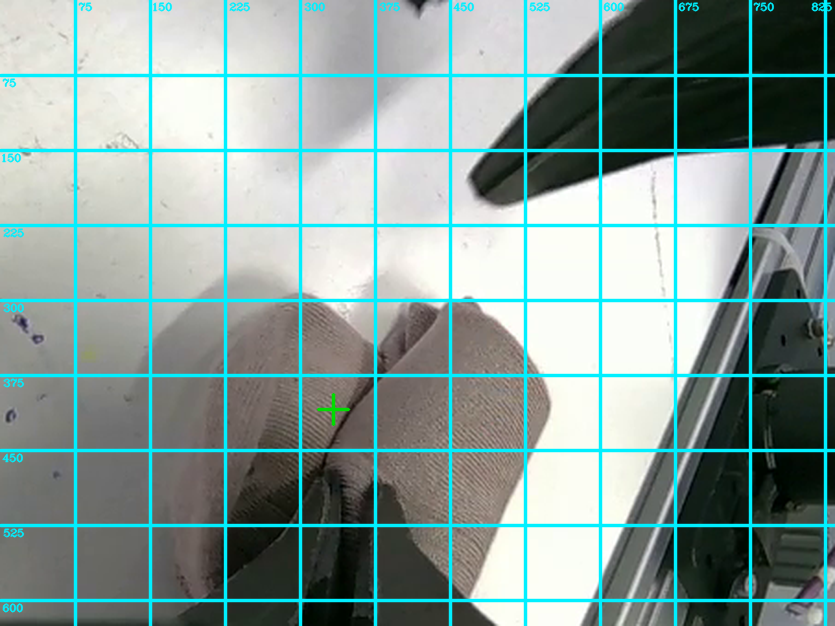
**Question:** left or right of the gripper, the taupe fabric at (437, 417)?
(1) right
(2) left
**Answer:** (1)

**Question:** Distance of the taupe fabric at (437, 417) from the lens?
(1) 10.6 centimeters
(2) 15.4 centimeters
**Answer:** (2)

